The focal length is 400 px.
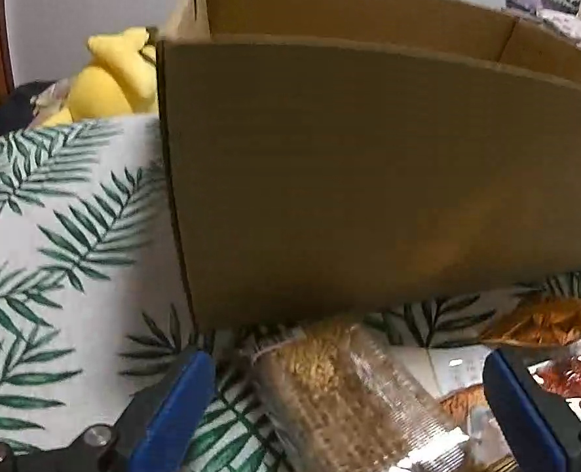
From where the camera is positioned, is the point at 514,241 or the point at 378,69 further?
the point at 514,241

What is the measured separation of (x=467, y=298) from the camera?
196mm

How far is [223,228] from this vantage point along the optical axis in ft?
0.435

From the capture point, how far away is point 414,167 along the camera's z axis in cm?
12.8

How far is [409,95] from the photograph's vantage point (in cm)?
10.8

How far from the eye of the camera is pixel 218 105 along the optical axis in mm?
102

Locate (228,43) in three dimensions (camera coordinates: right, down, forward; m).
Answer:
(-0.017, -0.047, 0.091)

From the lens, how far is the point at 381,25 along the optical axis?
1.022ft

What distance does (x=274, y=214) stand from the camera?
0.132 m

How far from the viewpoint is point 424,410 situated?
0.367ft

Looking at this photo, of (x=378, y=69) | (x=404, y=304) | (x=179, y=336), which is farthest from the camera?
(x=404, y=304)

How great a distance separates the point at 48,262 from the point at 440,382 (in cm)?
21.0

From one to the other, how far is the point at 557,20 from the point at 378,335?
75.89 inches

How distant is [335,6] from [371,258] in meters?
0.243

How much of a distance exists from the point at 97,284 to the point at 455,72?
183mm

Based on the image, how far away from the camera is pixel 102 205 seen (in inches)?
9.24

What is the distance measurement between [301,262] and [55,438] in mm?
125

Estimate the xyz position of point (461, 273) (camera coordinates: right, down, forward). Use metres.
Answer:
(0.082, 0.018, 0.182)

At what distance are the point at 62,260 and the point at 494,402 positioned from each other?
0.698ft

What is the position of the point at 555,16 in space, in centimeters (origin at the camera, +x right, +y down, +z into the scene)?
(117.7, -104.3, 135.3)

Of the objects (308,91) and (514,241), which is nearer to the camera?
(308,91)

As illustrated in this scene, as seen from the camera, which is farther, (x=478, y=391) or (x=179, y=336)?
(x=179, y=336)

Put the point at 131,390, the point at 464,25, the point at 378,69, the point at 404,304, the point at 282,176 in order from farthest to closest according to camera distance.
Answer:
the point at 464,25 → the point at 404,304 → the point at 131,390 → the point at 282,176 → the point at 378,69
